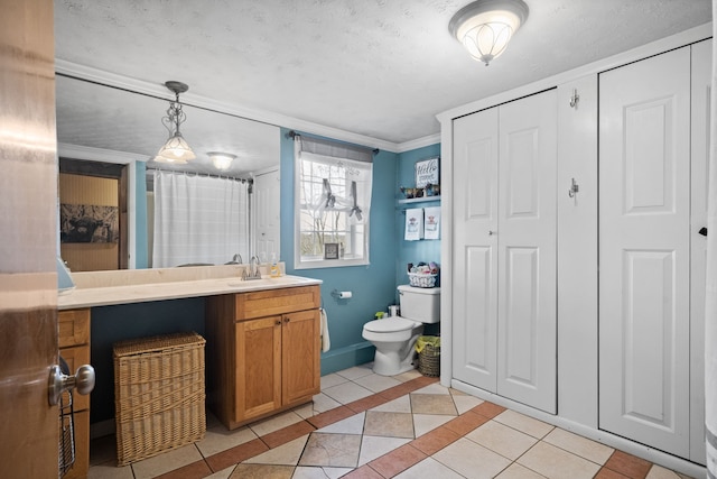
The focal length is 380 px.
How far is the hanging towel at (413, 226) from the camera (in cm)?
390.2
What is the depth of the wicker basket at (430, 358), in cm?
330.3
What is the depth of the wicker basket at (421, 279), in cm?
355.1
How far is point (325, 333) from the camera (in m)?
2.978
